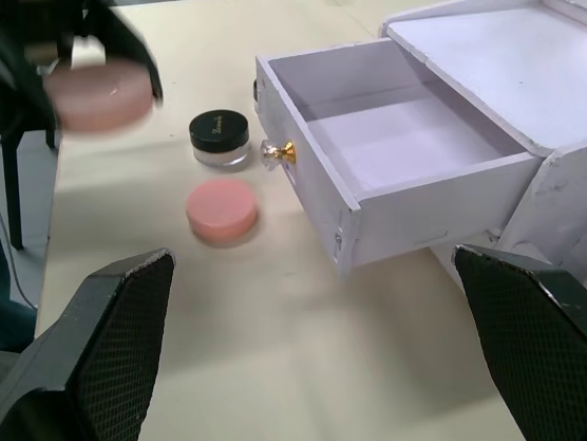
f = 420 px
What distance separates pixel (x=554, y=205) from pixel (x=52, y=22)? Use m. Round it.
Around 0.27 meters, point to point.

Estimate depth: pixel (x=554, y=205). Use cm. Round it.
Its depth is about 20 centimeters.

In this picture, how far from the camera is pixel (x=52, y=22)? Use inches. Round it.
I'd say 8 inches.

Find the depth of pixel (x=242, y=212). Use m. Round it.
It's roughly 0.31 meters from the lens.

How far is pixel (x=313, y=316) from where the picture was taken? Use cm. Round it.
Somewhere near 26 centimeters.

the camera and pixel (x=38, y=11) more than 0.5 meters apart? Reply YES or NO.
NO

